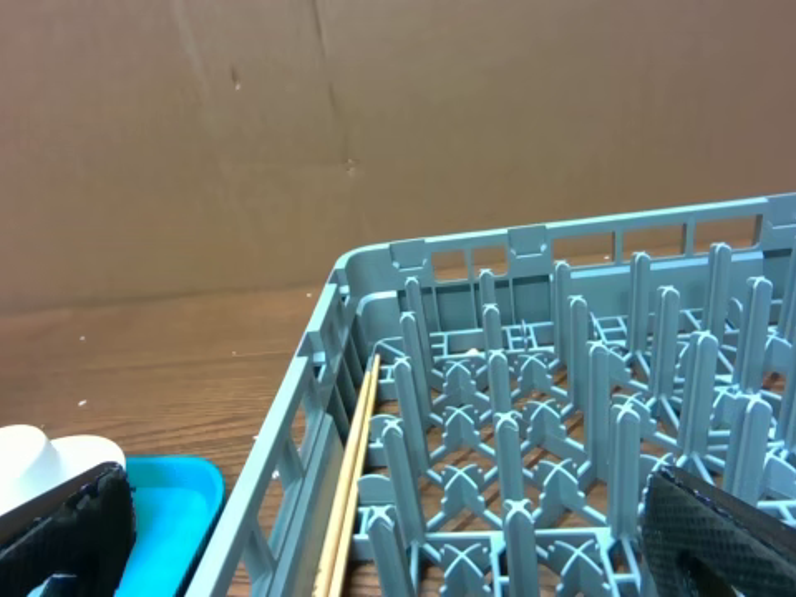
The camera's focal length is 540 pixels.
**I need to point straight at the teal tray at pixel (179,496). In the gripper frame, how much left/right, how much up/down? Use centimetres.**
14.3 centimetres to the left; 20.6 centimetres down.

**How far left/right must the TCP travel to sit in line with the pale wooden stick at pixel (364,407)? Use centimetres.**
1.7 centimetres to the left.

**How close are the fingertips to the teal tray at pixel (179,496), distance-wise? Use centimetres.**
32.3 centimetres.

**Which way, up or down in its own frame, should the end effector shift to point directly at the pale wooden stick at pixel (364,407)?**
Down.

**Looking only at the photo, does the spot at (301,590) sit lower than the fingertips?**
Yes.

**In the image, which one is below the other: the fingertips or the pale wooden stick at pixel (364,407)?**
The fingertips.

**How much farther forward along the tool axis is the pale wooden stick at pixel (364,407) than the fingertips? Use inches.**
9.1 inches.

